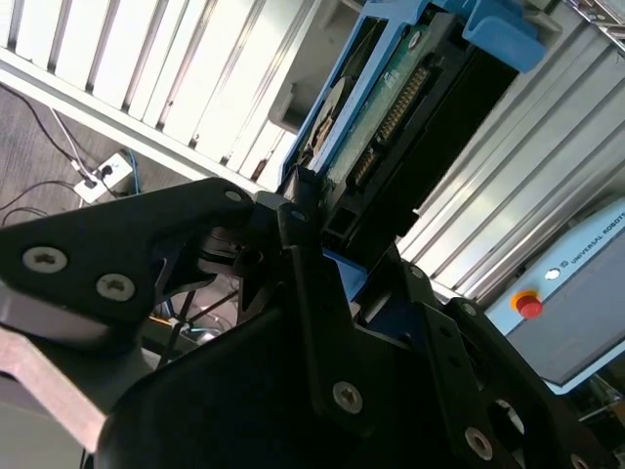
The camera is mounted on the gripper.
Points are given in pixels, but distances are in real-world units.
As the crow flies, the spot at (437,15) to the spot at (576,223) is 46.7 centimeters.
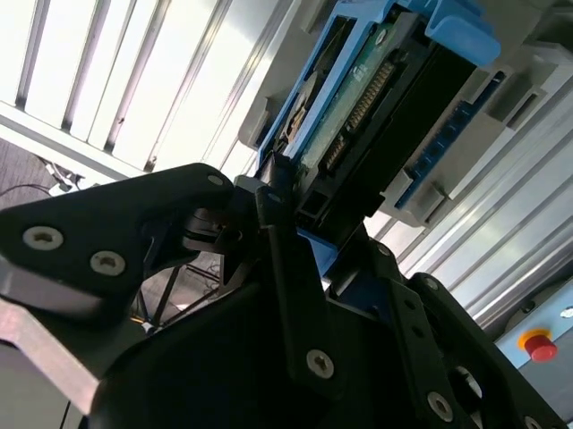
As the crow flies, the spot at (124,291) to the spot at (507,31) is 17.9 centimeters.
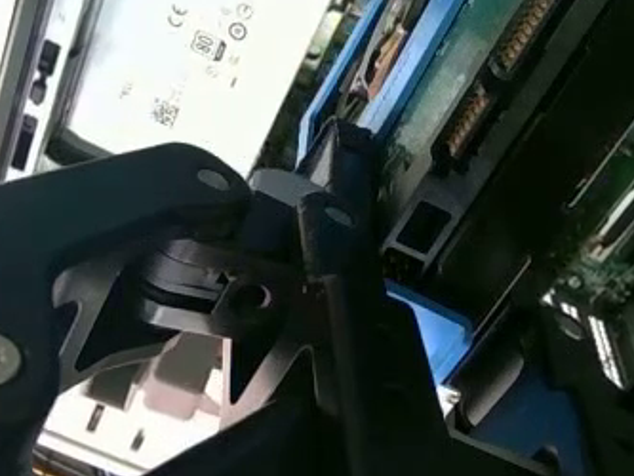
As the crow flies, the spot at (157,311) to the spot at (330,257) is 2.5 centimeters.
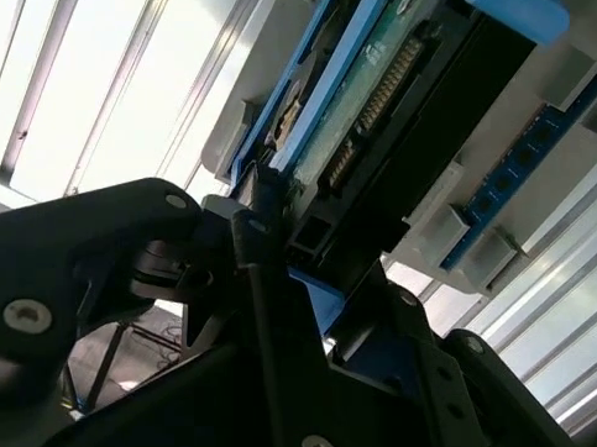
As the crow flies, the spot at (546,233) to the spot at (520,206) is 3.7 centimeters.
